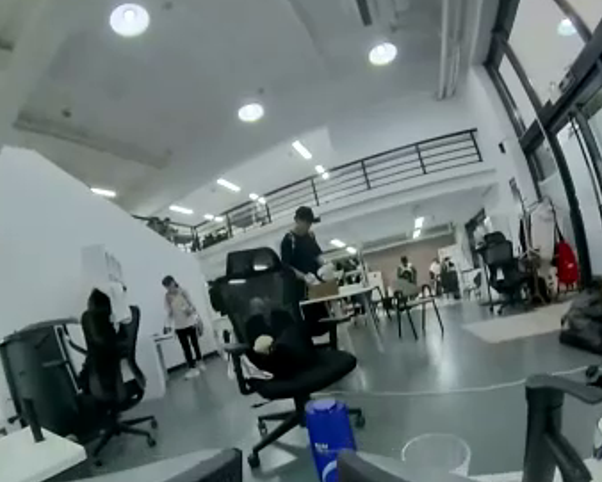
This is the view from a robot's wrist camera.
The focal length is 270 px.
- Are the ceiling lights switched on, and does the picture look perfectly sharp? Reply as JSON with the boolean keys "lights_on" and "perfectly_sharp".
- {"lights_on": true, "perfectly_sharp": false}
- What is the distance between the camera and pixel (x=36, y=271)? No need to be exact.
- 7 ft
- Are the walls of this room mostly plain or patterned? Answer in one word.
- Plain
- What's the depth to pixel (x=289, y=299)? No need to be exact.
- 5 ft
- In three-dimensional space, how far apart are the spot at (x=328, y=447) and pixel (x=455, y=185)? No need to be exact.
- 21 ft
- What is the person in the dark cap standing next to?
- The person in the dark cap is standing next to a white-topped table.
